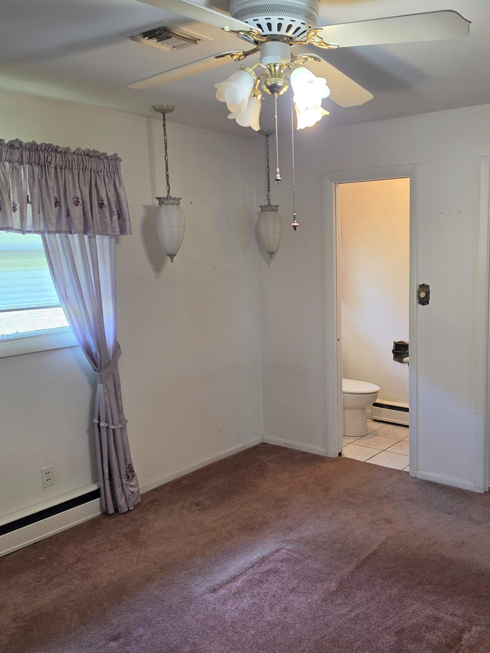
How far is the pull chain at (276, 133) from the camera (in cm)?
193.9
